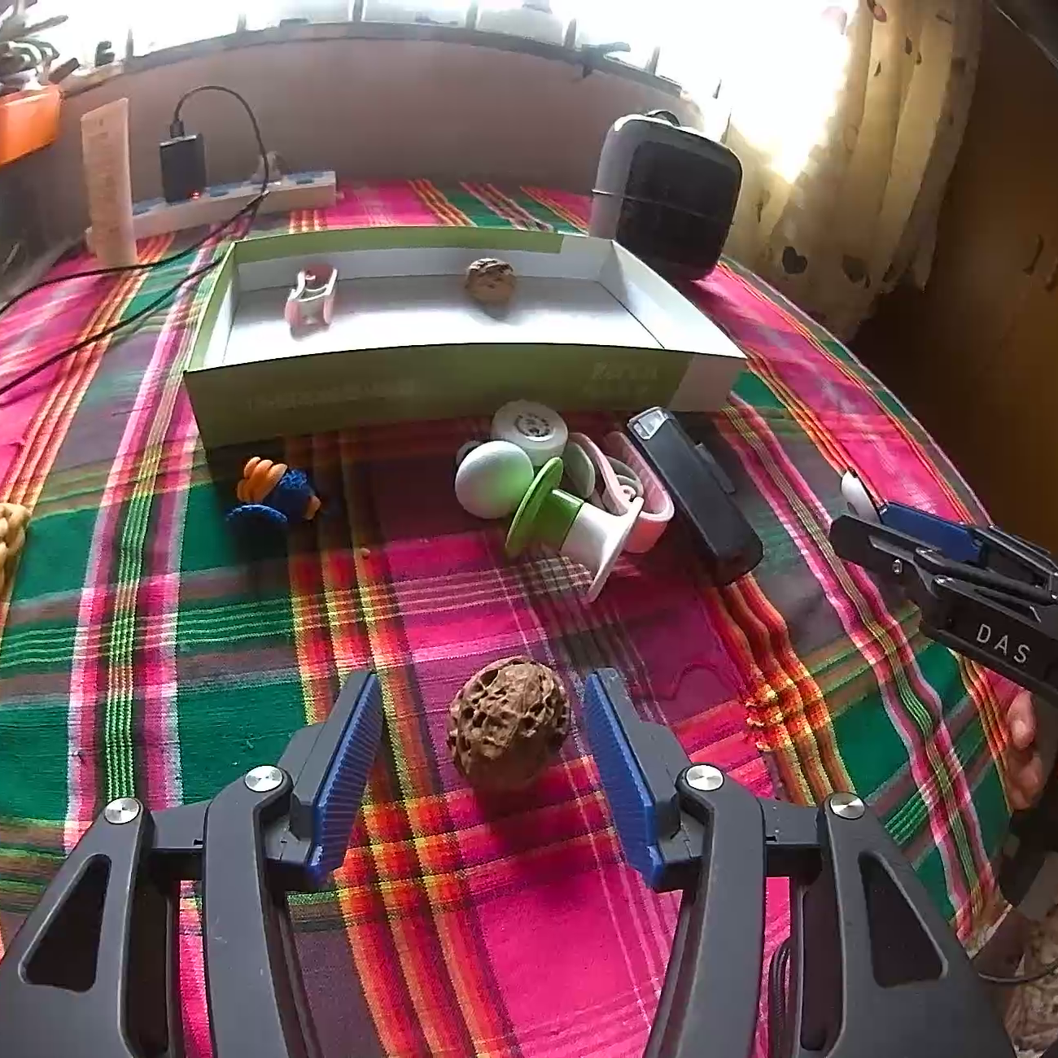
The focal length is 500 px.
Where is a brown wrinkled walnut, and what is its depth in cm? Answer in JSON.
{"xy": [508, 725], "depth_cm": 10.0}
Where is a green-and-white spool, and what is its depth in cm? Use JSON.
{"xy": [565, 522], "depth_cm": 14.1}
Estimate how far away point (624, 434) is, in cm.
18.0
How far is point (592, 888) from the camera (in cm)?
10.2
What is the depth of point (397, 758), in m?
0.117
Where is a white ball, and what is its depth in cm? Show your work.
Location: (493, 487)
Opposite edges: (471, 514), (511, 443)
Apparent size = √((511 − 471)² + (514 − 443)²) = 81 px
Physical size ≈ 2.6 cm
Distance = focal length × physical size / apparent size = 500 × 2.6 / 81 = 16.0 cm
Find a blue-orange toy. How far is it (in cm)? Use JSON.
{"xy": [276, 493], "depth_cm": 14.1}
